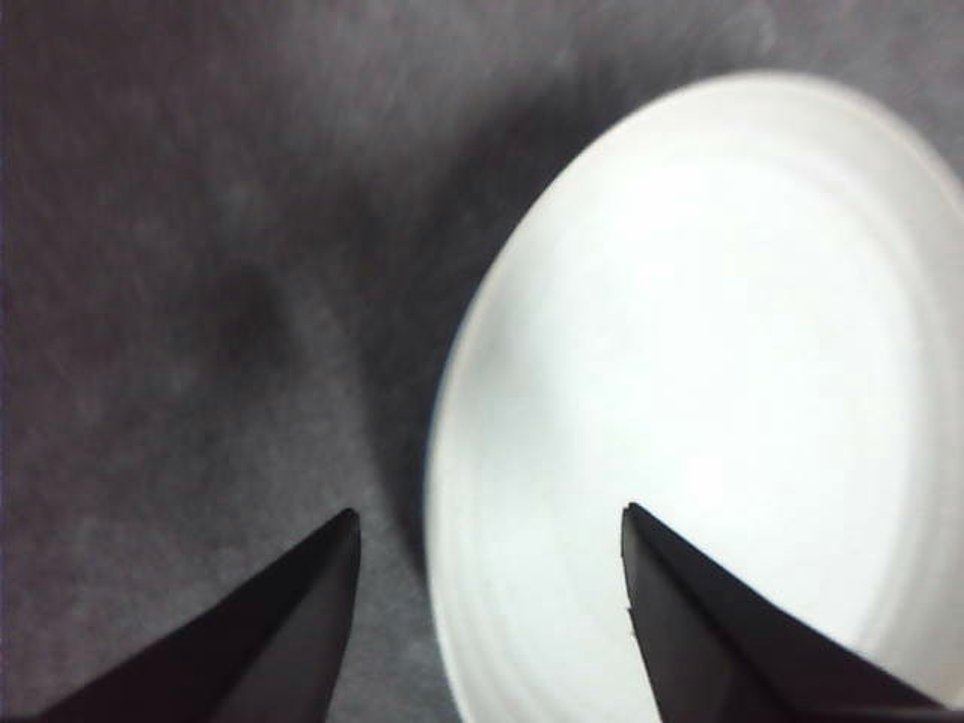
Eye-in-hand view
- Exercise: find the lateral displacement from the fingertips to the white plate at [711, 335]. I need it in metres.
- Right 0.063 meters.
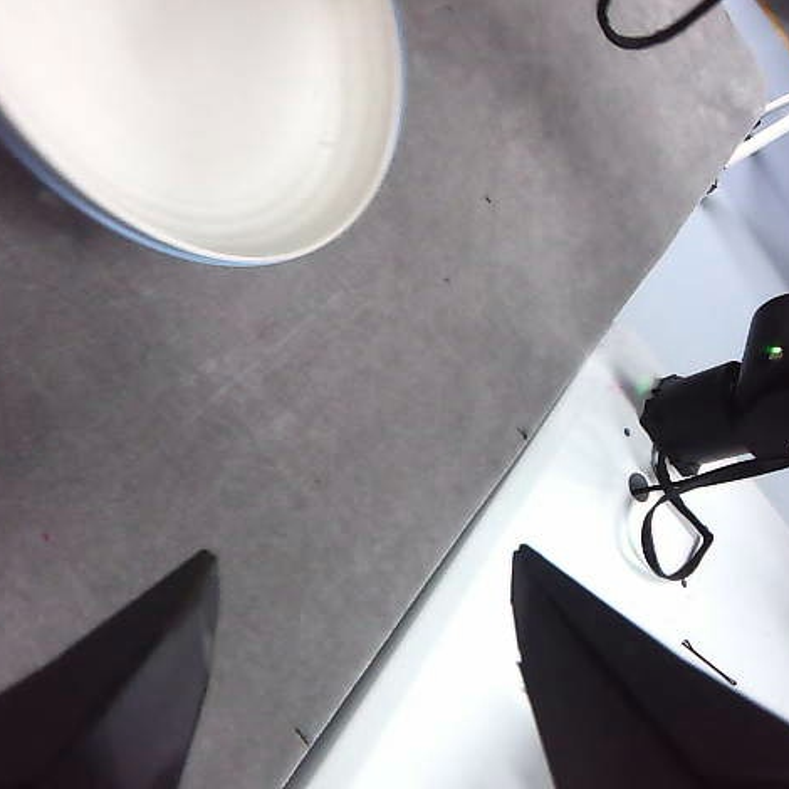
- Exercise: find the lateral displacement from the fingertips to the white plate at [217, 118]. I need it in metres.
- Left 0.065 meters.
